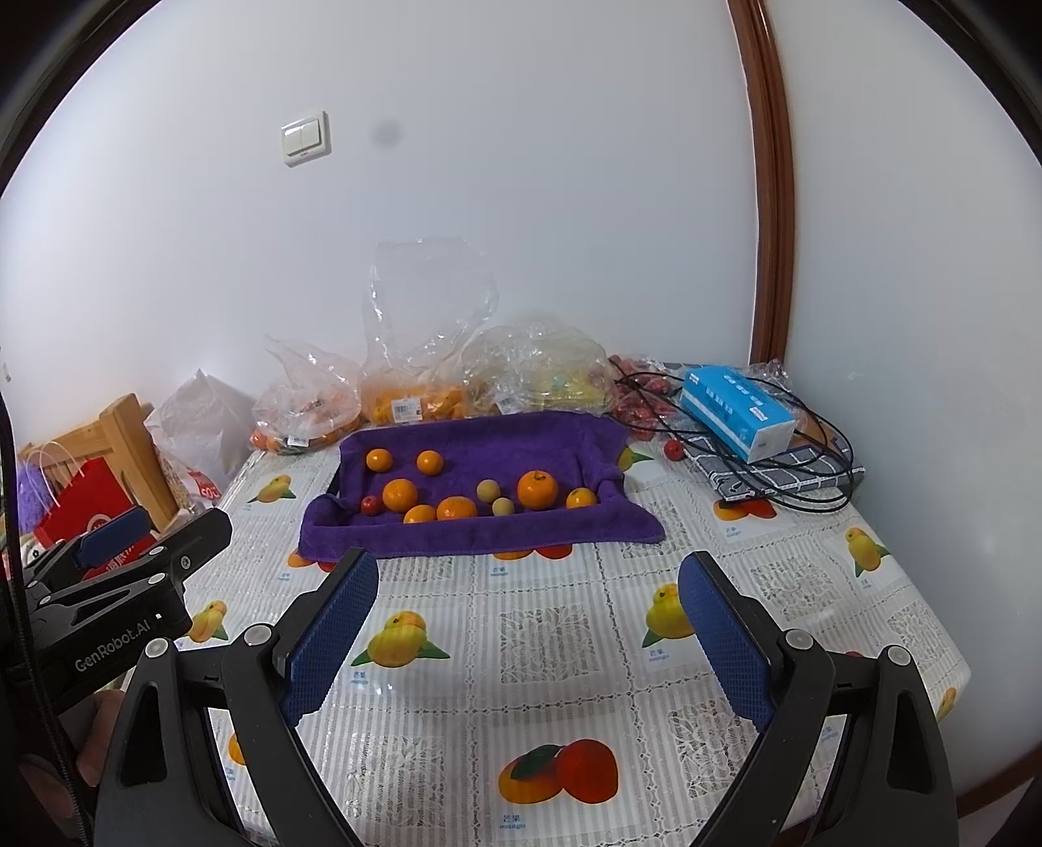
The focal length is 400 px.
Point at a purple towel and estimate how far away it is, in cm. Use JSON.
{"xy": [577, 448], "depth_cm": 52.0}
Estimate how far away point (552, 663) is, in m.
0.283
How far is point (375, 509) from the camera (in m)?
0.442
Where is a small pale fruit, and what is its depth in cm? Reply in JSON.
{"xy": [486, 489], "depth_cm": 44.7}
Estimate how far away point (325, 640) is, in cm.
7.8
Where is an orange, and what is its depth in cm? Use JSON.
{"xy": [537, 489], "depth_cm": 42.2}
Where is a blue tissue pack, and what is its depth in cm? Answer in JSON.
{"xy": [754, 425], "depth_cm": 42.8}
